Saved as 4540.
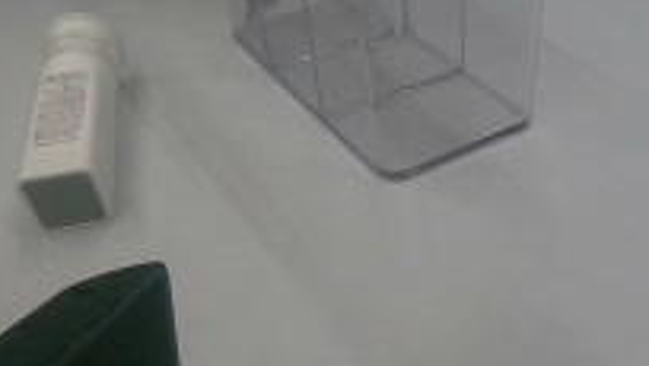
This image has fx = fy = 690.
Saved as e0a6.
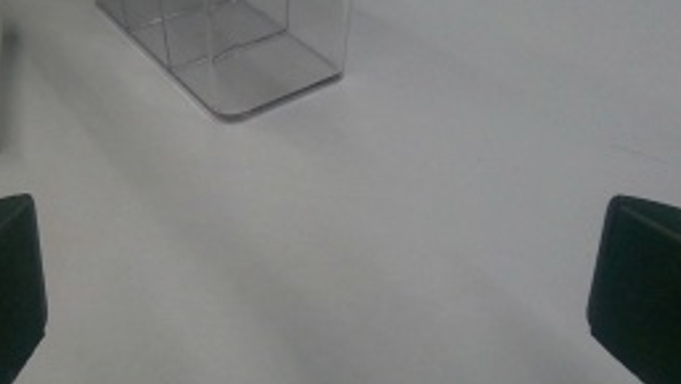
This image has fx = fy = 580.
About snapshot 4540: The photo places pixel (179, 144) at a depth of 237 millimeters.
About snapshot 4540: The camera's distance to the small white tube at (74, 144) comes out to 205 millimeters.
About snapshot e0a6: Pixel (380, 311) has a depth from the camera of 155 millimeters.
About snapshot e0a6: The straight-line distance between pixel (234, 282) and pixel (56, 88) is 119 millimeters.
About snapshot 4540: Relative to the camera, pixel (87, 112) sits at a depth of 217 millimeters.
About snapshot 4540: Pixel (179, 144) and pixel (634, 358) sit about 156 millimeters from each other.
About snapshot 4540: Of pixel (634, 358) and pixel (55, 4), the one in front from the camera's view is pixel (634, 358).
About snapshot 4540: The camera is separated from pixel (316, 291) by 178 millimeters.
